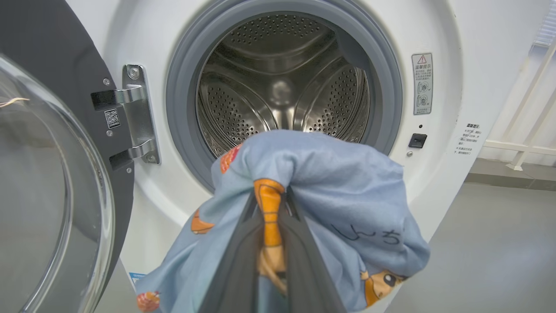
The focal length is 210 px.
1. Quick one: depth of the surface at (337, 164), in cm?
10
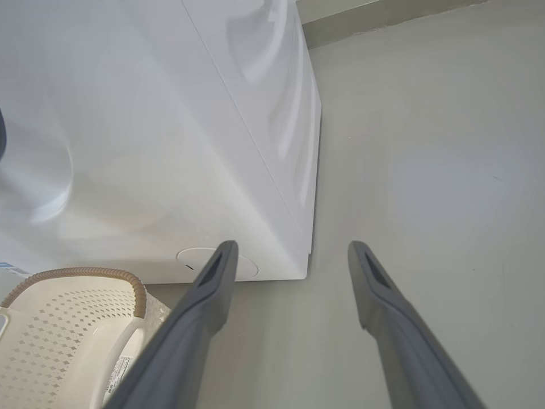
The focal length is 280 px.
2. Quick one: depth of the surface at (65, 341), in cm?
46
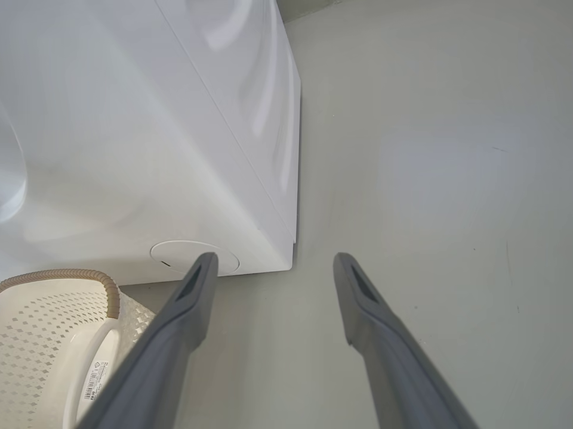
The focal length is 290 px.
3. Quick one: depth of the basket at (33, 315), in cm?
41
